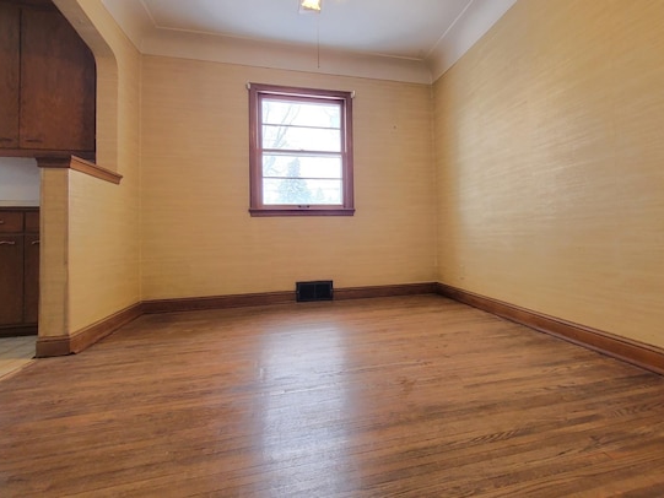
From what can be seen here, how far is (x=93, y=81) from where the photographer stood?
2449mm

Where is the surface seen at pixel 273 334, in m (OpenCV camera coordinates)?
(-0.47, 0.67, 2.31)

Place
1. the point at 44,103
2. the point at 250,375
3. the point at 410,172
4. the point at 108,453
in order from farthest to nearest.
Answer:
the point at 410,172 → the point at 44,103 → the point at 250,375 → the point at 108,453

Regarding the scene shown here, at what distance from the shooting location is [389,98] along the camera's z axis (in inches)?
144

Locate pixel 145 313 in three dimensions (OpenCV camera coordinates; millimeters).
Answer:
(-1900, 655, 2872)

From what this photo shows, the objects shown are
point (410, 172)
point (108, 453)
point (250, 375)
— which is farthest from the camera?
point (410, 172)

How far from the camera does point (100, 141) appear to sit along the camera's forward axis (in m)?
2.39

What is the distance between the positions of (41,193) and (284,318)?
198 centimetres

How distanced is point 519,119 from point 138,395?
3274 mm

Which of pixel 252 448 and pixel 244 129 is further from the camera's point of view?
pixel 244 129

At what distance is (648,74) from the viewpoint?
5.77 feet

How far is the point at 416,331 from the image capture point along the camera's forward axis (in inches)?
93.3

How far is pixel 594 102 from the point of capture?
2.02 m

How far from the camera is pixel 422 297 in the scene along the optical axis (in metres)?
3.60

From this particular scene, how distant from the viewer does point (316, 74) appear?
340 cm

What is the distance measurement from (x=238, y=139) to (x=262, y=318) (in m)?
1.93

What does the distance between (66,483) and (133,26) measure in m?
3.51

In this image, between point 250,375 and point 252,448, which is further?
point 250,375

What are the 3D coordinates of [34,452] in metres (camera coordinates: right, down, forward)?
(-1.04, 0.71, 0.96)

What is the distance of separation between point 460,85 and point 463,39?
1.37ft

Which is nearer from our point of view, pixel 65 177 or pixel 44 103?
pixel 65 177

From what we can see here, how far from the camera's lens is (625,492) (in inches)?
35.7

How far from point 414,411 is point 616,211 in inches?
69.2
